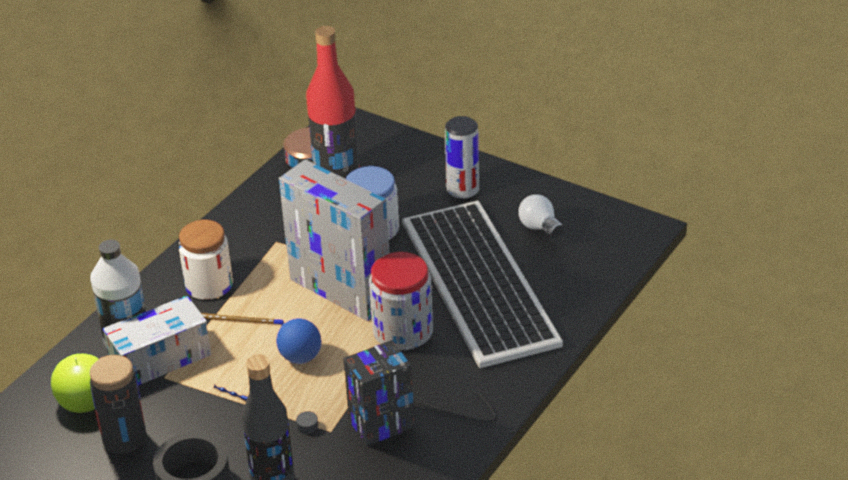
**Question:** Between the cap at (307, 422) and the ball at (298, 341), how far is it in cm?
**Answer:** 13 centimeters

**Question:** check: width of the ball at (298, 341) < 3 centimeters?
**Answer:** no

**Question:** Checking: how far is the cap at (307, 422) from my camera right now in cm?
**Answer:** 243 centimeters

